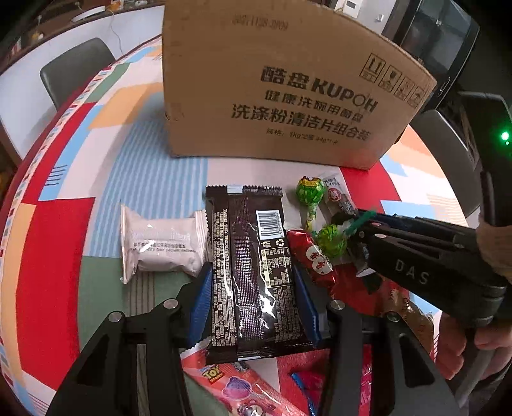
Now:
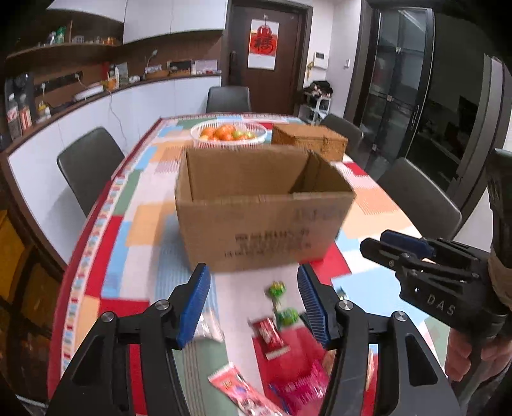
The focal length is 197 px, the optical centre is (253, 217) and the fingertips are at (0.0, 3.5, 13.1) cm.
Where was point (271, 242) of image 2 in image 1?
[318, 104]
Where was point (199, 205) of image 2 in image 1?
out of view
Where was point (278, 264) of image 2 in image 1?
[310, 160]
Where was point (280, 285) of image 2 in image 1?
[314, 183]
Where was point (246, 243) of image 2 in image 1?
[279, 92]
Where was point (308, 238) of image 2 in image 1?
[368, 122]
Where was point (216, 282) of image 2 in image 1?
[209, 170]
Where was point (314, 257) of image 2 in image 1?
[359, 165]
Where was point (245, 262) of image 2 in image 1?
[263, 141]
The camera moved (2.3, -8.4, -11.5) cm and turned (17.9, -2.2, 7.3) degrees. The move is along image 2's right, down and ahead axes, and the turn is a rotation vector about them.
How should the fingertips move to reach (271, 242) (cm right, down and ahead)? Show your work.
Match in image 1: (318, 104)
Lens distortion: too large to triangulate
Depth by eye ≈ 26.4 cm
Right of the camera = (x − centre x) × depth / focal length = (271 − 253) × 26.4 / 197 = 2.4 cm
Down from the camera = (y − centre y) × depth / focal length = (242 − 217) × 26.4 / 197 = 3.4 cm
From the fingertips = (right, down, depth) − fingertips = (2.4, 3.4, 26.4) − (0.0, 3.5, 13.1) = (2.4, -0.1, 13.3) cm
Is that point where the fingertips would close? no
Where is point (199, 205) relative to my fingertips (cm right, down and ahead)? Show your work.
Match in image 1: out of view, so can't triangulate
Depth by eye ≈ 19.8 cm
Right of the camera ≈ -5.6 cm
Down from the camera ≈ -1.3 cm
From the fingertips = (right, down, depth) − fingertips = (-5.6, -1.3, 19.8) − (0.0, 3.5, 13.1) = (-5.6, -4.8, 6.7) cm
Is that point where the fingertips would close? no
